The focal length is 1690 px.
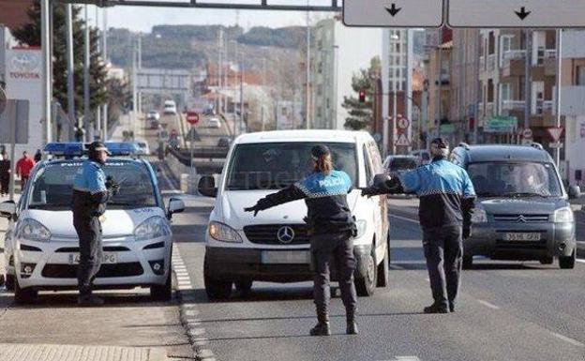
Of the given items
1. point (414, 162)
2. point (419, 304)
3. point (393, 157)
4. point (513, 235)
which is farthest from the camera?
point (393, 157)

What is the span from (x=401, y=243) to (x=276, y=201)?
57.1 ft

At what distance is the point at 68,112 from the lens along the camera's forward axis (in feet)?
185

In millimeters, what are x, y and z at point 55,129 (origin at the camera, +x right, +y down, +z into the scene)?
(-7659, -1638, 54812)

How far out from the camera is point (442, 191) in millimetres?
18078

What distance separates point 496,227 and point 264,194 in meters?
6.28

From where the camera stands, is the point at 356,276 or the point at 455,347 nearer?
the point at 455,347

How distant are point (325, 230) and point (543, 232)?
10.1m

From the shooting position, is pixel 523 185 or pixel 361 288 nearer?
pixel 361 288

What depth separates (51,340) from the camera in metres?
15.4

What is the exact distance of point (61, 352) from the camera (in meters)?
13.8

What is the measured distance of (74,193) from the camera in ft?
62.4

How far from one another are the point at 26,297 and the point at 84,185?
1571mm

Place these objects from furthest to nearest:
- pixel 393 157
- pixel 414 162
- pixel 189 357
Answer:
pixel 393 157
pixel 414 162
pixel 189 357

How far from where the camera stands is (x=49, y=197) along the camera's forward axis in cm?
2017

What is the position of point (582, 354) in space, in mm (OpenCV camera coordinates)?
(2393, 1438, 13969)

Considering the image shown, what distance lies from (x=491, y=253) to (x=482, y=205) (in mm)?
772

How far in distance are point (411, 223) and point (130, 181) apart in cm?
2432

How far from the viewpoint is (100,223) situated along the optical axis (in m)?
19.3

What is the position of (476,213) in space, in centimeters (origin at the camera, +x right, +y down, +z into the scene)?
(278, 50, 2558)

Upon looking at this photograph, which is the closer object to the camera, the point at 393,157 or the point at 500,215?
the point at 500,215

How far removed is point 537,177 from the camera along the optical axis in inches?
1030

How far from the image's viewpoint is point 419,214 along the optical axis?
18250 millimetres
